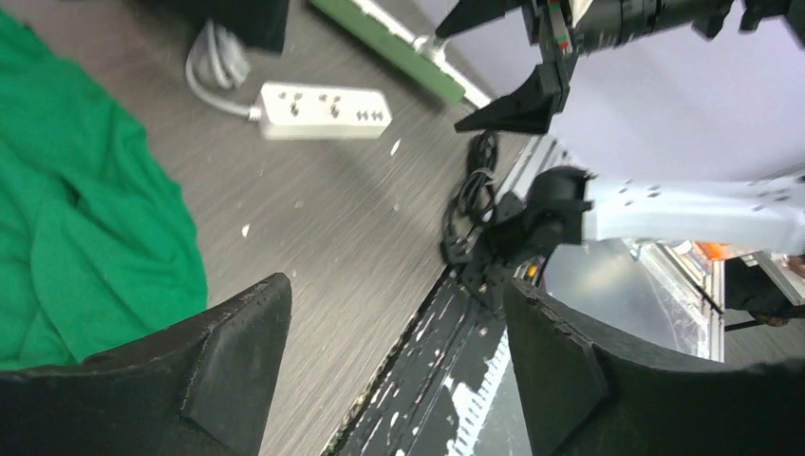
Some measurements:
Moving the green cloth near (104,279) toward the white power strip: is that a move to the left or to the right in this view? right
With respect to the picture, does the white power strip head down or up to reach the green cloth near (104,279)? down
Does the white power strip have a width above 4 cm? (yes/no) yes
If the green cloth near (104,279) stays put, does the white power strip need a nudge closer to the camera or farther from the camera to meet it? closer
